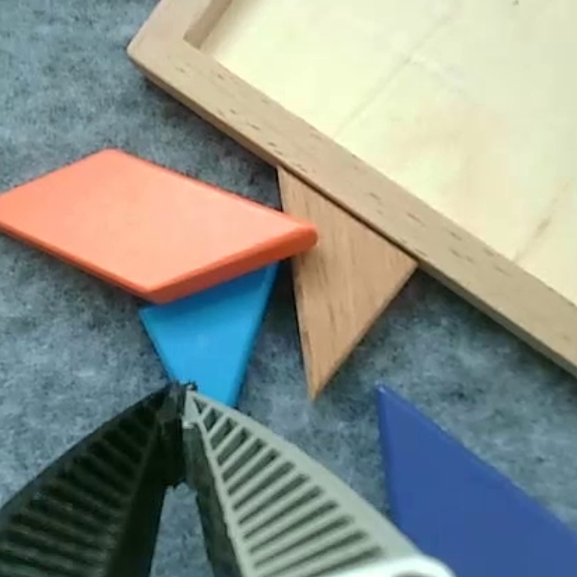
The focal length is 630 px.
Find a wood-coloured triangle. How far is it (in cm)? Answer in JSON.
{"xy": [344, 274], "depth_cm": 12.0}
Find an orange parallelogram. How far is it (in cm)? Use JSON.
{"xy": [141, 224], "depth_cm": 12.2}
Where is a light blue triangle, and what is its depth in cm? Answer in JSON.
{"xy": [211, 331], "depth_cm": 12.4}
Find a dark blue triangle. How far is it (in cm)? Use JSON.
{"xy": [468, 514], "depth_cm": 11.4}
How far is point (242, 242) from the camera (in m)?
0.115
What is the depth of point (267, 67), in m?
0.132
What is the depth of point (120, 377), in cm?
13.6
